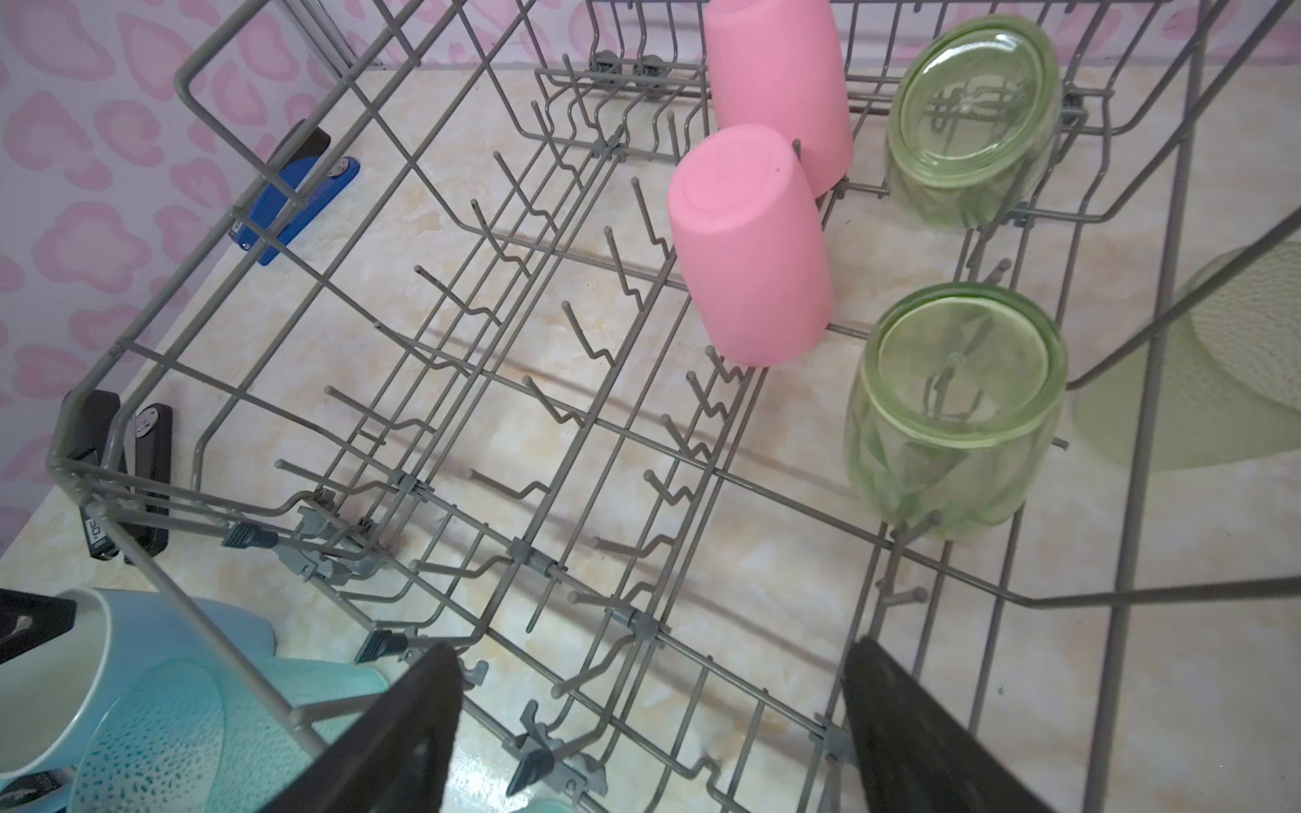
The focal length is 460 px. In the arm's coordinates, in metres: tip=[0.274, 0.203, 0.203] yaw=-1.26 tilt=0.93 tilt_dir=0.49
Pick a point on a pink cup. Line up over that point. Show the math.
Pink cup: pixel (742, 213)
Spot straight below the gripper: (721, 650)
Offset right in the image ≈ 0.034 m
Offset up in the image ≈ 0.158 m
Image right, in the arm's axes = (cos(yaw), sin(yaw)) = (cos(-1.26), sin(-1.26)) = (0.306, -0.952)
Image up, in the arm's axes = (-sin(yaw), cos(yaw)) = (0.952, 0.306)
Move = offset right × image right + offset up × image up = 0.034 × (0.306, -0.952) + 0.158 × (0.952, 0.306) = (0.161, 0.016) m
New position = tip + move = (0.274, 0.203) + (0.161, 0.016) = (0.435, 0.219) m
Distance to move = √(0.161² + 0.016²) = 0.162 m
Lined up already (within 0.02 m)? 0.162 ≥ 0.02, so no
